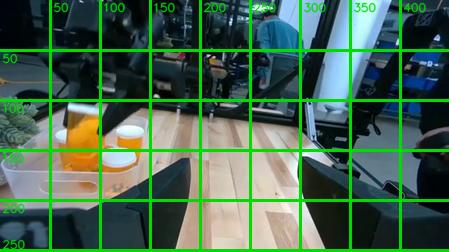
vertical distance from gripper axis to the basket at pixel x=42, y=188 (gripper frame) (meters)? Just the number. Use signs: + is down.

+0.094

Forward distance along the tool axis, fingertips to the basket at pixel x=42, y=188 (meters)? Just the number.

0.116

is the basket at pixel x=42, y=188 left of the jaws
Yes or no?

Yes.

